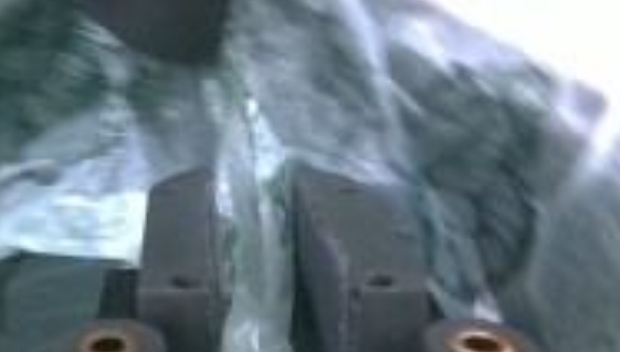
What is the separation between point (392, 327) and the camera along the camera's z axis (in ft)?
0.243

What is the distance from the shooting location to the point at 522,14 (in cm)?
48.6

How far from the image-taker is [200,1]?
0.080m

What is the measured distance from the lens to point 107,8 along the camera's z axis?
84 mm

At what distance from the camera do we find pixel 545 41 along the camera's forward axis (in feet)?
1.557

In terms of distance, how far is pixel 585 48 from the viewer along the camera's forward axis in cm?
47.3
